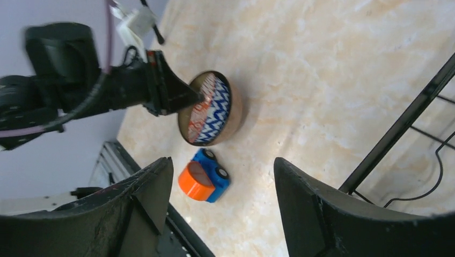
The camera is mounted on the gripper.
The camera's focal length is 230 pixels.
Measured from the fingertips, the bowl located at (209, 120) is 212mm away.
